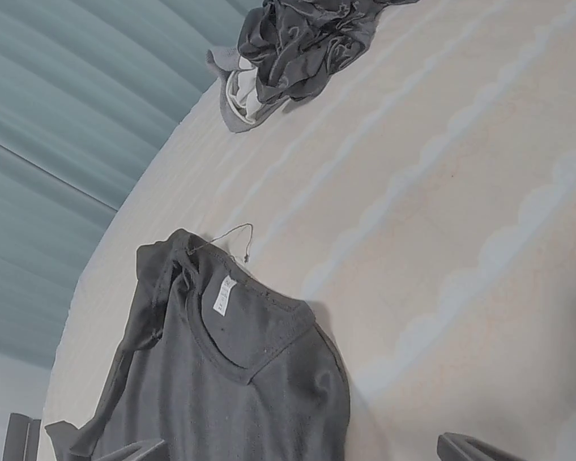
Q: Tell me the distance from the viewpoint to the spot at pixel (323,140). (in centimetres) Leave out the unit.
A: 27.4
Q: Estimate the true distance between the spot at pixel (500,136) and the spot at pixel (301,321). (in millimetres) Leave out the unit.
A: 156
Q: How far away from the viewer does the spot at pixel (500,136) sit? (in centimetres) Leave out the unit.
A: 14.6
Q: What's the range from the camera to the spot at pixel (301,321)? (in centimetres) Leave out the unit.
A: 15.2
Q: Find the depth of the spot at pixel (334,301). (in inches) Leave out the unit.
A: 6.5
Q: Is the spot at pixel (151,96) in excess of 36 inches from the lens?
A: yes
